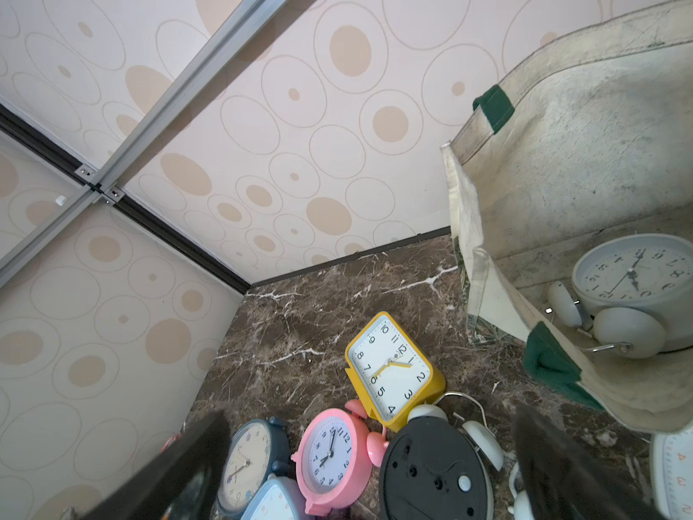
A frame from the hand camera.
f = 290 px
Tell which is farther away: the surface at (x=579, y=430) or the off-white canvas bag seen at (x=607, y=149).
the off-white canvas bag seen at (x=607, y=149)

Tell which is farther away: the surface at (x=598, y=420) or the surface at (x=301, y=368).
the surface at (x=301, y=368)

Tell which is farther away: the surface at (x=174, y=108) or the surface at (x=39, y=479).
the surface at (x=39, y=479)

Tell which is farther away: the surface at (x=264, y=310) or the surface at (x=499, y=468).
the surface at (x=264, y=310)

